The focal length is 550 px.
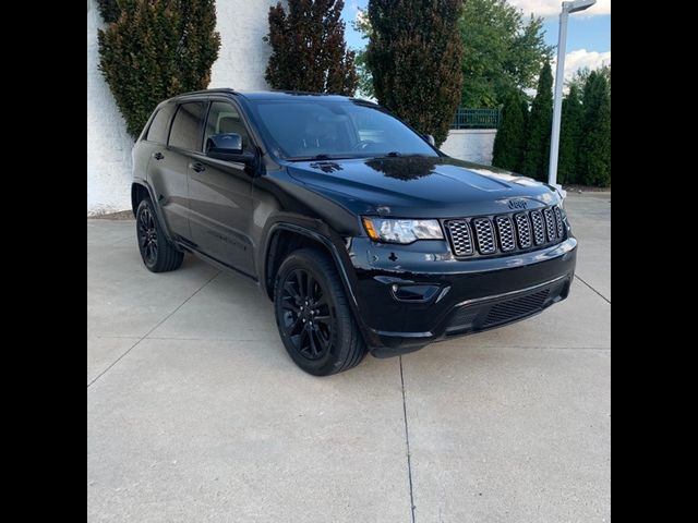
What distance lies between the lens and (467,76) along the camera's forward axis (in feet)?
78.8

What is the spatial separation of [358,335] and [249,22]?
27.5ft

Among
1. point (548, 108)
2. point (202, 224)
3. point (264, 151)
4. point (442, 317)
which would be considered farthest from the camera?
point (548, 108)

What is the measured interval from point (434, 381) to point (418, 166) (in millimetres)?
1431

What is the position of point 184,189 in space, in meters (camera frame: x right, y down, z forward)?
(-1.45, -0.64, 4.85)

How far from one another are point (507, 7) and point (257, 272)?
2760 cm

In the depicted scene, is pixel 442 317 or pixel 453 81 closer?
pixel 442 317

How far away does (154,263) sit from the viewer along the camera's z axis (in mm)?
5840

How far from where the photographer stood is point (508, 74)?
87.6 ft

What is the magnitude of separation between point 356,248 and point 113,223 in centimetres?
723

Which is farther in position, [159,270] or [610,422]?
[159,270]

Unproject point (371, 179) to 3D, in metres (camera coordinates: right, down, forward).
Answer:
(0.13, -0.49, 3.26)

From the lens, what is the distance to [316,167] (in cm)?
354

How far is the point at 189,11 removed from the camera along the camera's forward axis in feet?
28.7

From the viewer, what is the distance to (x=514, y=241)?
3113mm

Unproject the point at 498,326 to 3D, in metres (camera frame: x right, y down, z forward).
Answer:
(0.86, 0.37, 3.15)

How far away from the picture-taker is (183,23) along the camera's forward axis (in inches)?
346

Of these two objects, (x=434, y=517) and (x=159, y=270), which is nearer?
(x=434, y=517)

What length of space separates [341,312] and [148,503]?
4.39 feet

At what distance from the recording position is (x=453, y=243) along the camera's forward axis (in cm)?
290

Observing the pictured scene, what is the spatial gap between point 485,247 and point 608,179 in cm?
1151

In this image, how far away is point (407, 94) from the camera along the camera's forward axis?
33.8 feet

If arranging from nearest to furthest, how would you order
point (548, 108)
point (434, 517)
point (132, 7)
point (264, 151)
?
point (434, 517)
point (264, 151)
point (132, 7)
point (548, 108)
